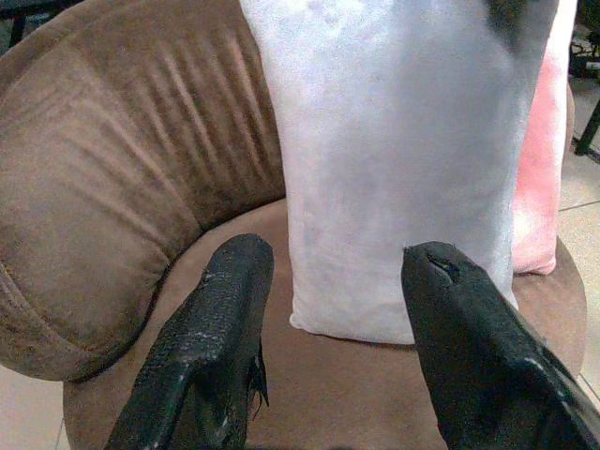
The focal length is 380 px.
<question>How far does the spot at (131, 236) lie from the point of view of this shot, in millimeters? Spell it out.</question>
<answer>Five hundred sixty-five millimetres</answer>
<question>Which has more distance from the camera: the spot at (312, 62) or the spot at (375, 283)?</question>
<answer>The spot at (375, 283)</answer>
<question>Say the depth of the spot at (328, 313). Give it in millimeters. Spell it out.</question>
<answer>Four hundred sixty-nine millimetres</answer>
<question>If I'm looking through this camera, how far away is the spot at (470, 270), in millimeters? Spell it out.</question>
<answer>Seventy-nine millimetres</answer>
